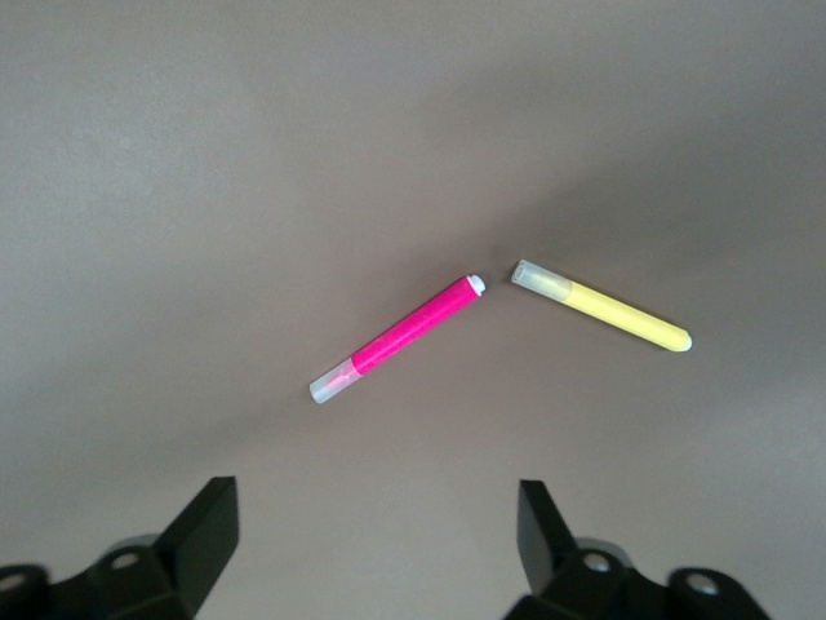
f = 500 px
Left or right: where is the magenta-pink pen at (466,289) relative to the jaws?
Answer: Right
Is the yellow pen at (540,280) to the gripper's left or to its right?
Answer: Right
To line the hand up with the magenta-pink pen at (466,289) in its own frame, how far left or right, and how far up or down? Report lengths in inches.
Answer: Right 1.7in and up 2.2in
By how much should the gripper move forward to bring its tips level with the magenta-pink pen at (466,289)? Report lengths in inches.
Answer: 5.9in
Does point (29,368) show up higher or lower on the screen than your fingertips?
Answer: Higher
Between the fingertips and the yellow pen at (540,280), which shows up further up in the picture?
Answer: The yellow pen at (540,280)
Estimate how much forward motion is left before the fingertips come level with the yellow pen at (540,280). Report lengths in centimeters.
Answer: 15.3cm
